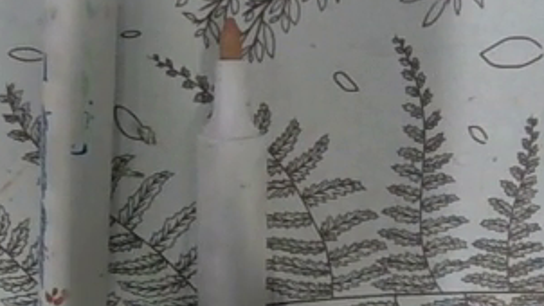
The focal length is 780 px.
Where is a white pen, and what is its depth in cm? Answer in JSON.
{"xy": [78, 0], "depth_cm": 12.8}
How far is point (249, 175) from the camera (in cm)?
13.8
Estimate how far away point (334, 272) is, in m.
0.150
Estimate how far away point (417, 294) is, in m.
0.150
